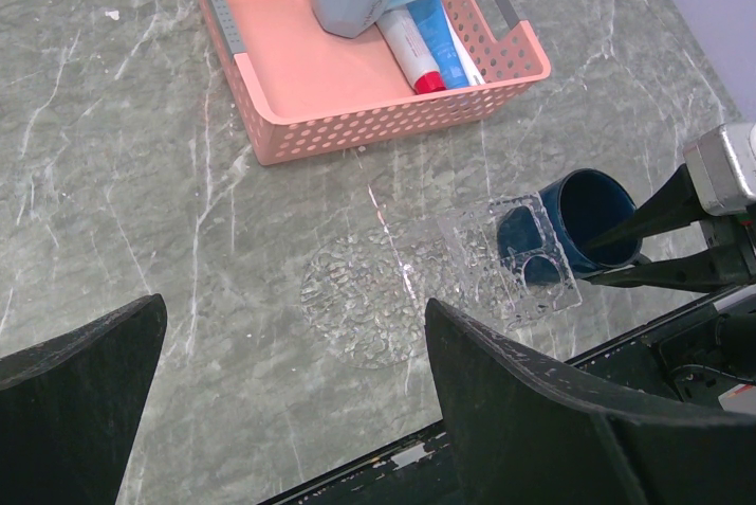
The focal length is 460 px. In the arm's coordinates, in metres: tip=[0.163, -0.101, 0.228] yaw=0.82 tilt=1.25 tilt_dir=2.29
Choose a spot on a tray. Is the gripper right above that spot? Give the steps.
Tray: pixel (320, 80)
Spot straight below the gripper: (221, 369)
Offset right in the picture ≈ 0.074 m
Offset up in the picture ≈ 0.280 m
Picture right, in the arm's axes = (cos(yaw), sin(yaw)) = (cos(0.82), sin(0.82)) = (0.682, 0.731)
Picture up, in the arm's axes = (-sin(yaw), cos(yaw)) = (-0.731, 0.682)
Move = offset right · picture right + offset up · picture up = 0.074 · (0.682, 0.731) + 0.280 · (-0.731, 0.682) = (-0.154, 0.245) m
Goal = tip + move = (0.163, -0.101) + (-0.154, 0.245) = (0.009, 0.144) m
Length of the move = √((-0.154)² + 0.245²) = 0.289 m
Lined up (within 0.02 m)? 0.289 ≥ 0.02, so no
